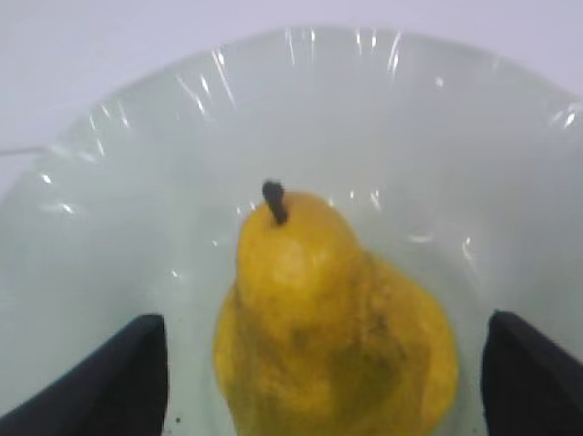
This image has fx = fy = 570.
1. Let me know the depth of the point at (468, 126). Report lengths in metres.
About 0.203 metres
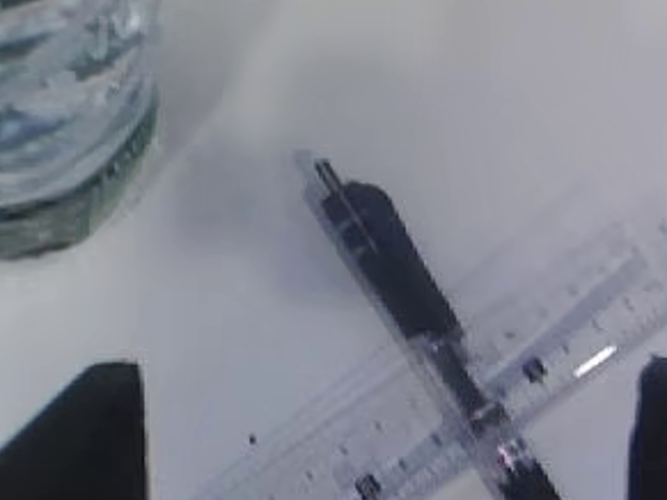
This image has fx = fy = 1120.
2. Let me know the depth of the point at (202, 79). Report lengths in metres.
About 0.295 metres
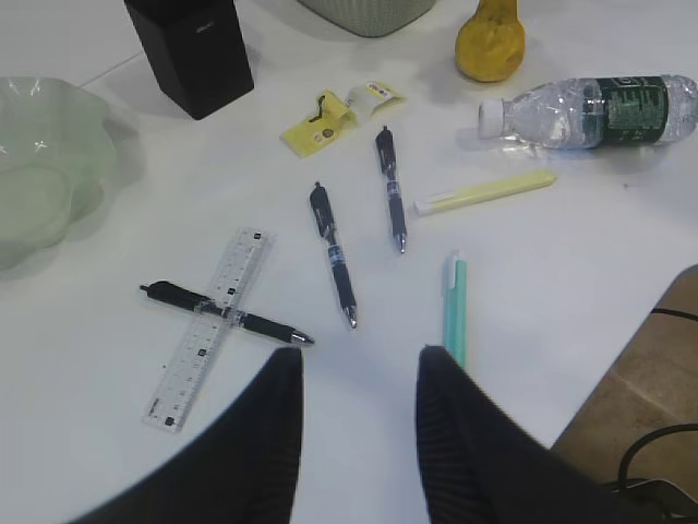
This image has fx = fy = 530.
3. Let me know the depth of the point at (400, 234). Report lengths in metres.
About 0.437 metres
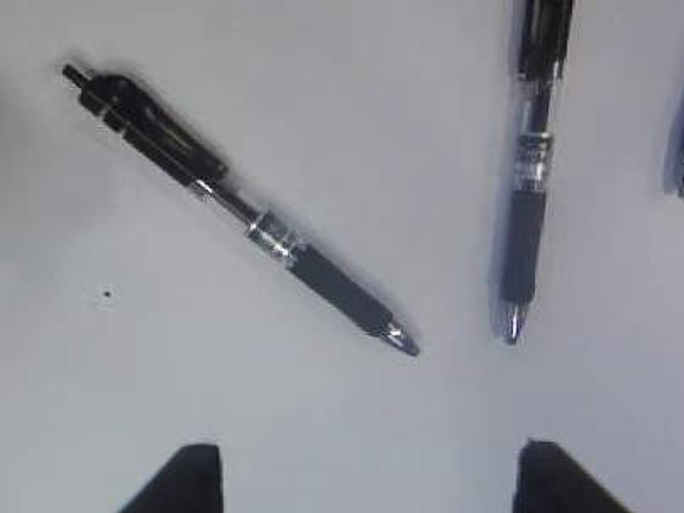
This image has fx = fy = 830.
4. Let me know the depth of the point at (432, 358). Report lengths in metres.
About 0.296 metres
